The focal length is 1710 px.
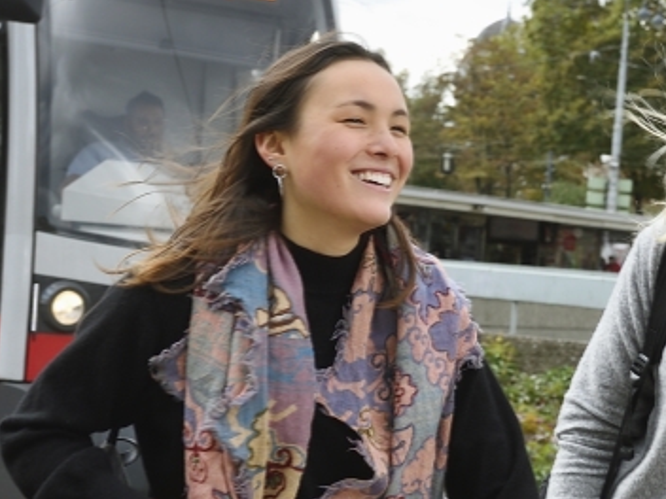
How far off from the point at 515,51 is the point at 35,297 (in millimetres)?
36555

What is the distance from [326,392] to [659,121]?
1.38 m

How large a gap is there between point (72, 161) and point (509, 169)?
34.6m

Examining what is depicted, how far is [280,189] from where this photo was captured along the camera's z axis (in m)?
2.58

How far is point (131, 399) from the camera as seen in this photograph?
2419mm

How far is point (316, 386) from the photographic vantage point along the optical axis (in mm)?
2390

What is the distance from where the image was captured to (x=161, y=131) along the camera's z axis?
830cm

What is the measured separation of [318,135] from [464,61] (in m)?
41.9

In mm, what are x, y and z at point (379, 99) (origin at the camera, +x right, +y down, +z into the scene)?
(68, -220, 2500)

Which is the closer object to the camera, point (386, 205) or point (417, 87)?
point (386, 205)

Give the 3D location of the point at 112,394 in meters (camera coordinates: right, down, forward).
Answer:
(-0.30, 0.20, 2.40)

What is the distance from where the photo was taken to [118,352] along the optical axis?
7.87 feet

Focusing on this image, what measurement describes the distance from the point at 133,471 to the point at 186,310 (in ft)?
3.10

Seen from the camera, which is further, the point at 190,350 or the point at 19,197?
the point at 19,197

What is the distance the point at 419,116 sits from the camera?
43722mm

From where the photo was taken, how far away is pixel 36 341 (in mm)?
7889

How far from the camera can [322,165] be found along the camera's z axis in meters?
2.46

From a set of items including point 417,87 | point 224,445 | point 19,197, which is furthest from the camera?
point 417,87

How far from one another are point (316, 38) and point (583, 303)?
698 cm

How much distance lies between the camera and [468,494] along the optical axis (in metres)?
2.59

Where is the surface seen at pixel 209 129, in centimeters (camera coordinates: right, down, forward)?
(-21, -21, 297)

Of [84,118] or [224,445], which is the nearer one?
[224,445]

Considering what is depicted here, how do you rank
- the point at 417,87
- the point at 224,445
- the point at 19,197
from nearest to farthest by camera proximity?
the point at 224,445
the point at 19,197
the point at 417,87
